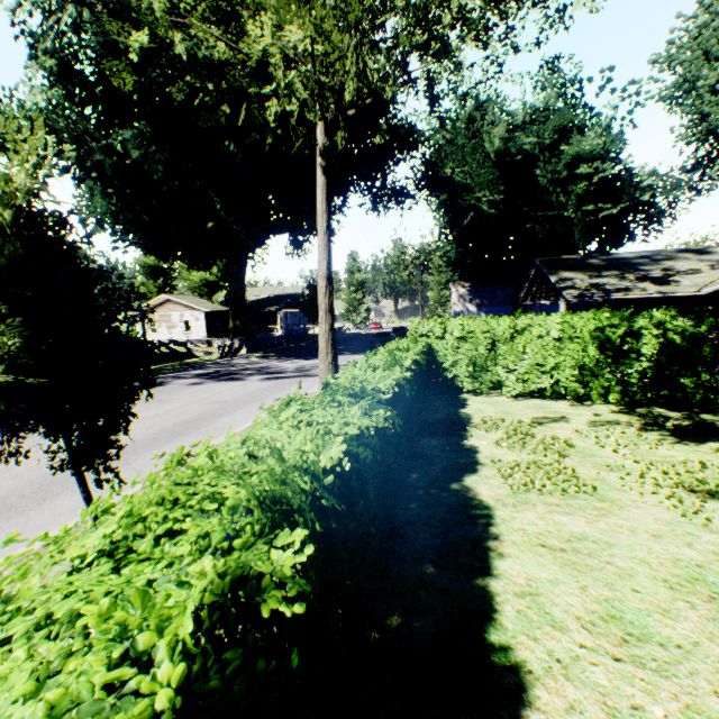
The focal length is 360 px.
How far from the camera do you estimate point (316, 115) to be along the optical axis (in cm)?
1363

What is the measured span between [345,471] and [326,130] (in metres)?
14.7

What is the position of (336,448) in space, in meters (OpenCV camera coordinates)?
(-0.20, 0.77, 3.09)

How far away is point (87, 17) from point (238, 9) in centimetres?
1253

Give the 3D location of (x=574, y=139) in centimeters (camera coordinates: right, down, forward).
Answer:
(1975, -2016, 3300)

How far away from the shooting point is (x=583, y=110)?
111ft

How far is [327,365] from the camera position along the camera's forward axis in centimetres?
1506

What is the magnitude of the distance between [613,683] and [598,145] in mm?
44205

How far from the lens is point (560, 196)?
35.2 m

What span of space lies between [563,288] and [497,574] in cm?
1418

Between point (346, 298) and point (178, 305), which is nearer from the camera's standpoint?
point (178, 305)

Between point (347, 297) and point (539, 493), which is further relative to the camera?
point (347, 297)

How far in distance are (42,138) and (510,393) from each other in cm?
1281

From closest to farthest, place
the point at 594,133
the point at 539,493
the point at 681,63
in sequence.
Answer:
the point at 539,493 → the point at 681,63 → the point at 594,133

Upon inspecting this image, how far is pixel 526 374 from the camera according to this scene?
12.5 m

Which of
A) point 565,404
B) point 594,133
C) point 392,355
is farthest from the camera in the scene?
point 594,133

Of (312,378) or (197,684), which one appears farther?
(312,378)

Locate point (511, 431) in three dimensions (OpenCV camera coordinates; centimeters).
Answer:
(398, 189, 940)

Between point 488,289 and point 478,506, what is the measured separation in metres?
57.1

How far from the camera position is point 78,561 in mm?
1773

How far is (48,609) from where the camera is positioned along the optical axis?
130 cm

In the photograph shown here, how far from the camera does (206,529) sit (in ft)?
7.02

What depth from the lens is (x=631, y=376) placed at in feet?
36.7
